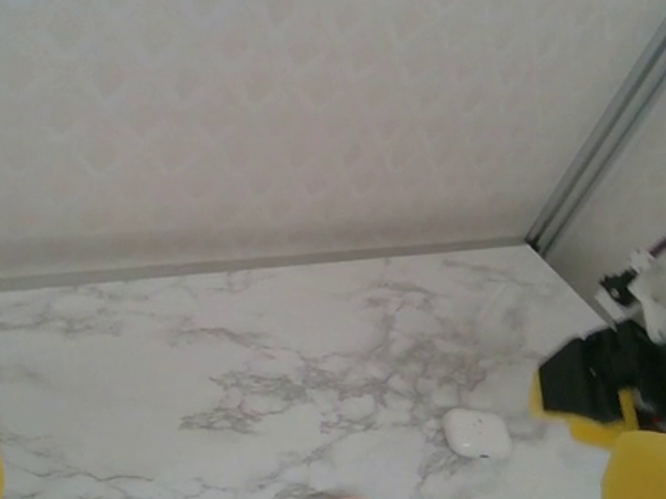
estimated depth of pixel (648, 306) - 451 millimetres
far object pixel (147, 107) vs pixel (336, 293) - pixel (336, 293)
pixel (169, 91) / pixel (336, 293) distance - 276 millimetres
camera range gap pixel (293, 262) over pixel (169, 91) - 186 millimetres
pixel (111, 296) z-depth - 541 millimetres
